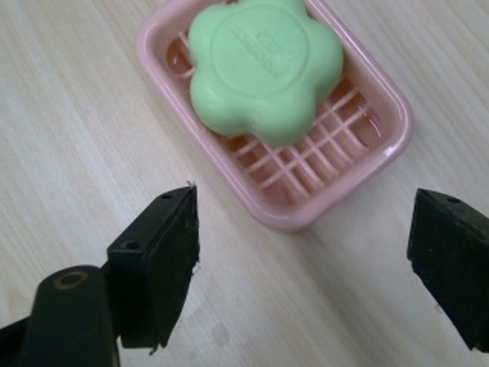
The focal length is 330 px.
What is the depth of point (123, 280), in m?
0.066
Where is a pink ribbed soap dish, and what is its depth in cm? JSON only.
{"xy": [289, 181], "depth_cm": 16.1}
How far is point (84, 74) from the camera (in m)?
0.187
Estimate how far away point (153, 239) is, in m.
0.070
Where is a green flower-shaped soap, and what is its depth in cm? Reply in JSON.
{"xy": [266, 52], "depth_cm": 12.9}
